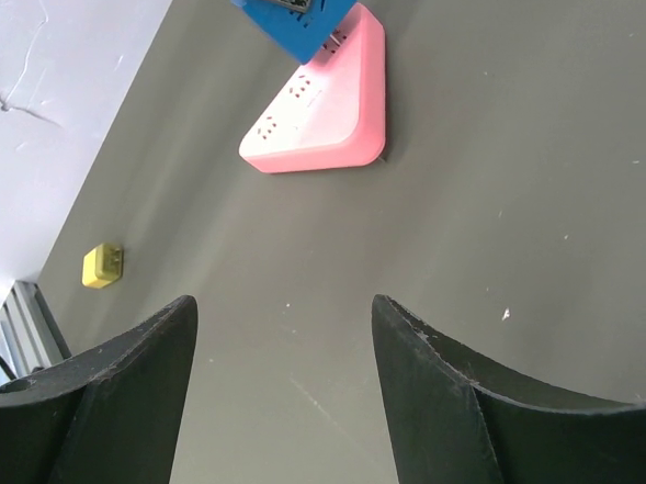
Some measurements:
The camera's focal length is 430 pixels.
Plotting raw top-origin pixel (x, y) centers on a standard y-up chart, which point sits nearer the chart's bottom, the yellow charger block near (x=103, y=261) or the pink socket strip?
A. the pink socket strip
B. the yellow charger block
A. the pink socket strip
Towing the yellow charger block near (x=103, y=261) and the pink socket strip away from the lens together, is the pink socket strip the trailing one?
A. yes
B. no
A. yes
If the pink socket strip had been mistakenly moved to exactly where the yellow charger block near (x=103, y=261) is, which way would it need to go back in the image, left or right?
A. right
B. left
A. right
If the pink socket strip is tapped gently on its left side as the camera sees it, so it shifts a bit, are the yellow charger block near (x=103, y=261) and the pink socket strip closer together or further apart afterwards?
A. closer together
B. further apart
B. further apart
When a scanner sweeps this picture from top to bottom, does it reach the pink socket strip later than the yellow charger block near (x=103, y=261)?
A. no
B. yes
A. no
Would a camera move just long enough to touch the pink socket strip be too short to touch the yellow charger block near (x=103, y=261)?
A. no
B. yes
B. yes
